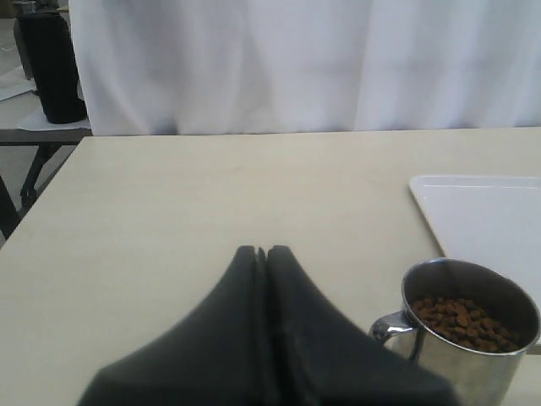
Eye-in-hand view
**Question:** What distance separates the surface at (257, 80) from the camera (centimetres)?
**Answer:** 62.0 centimetres

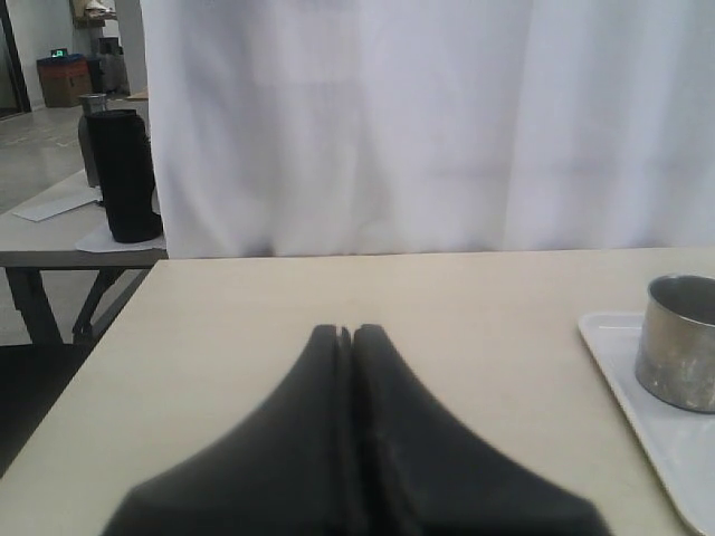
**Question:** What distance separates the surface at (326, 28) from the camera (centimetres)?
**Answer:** 56.9 centimetres

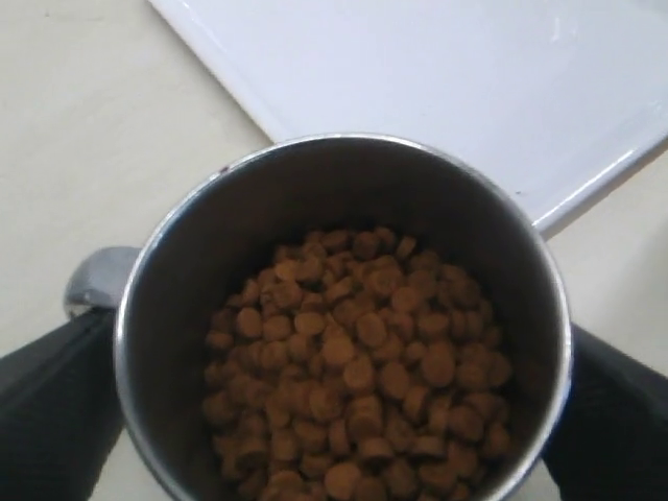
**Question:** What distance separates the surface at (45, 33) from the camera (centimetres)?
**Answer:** 27.2 centimetres

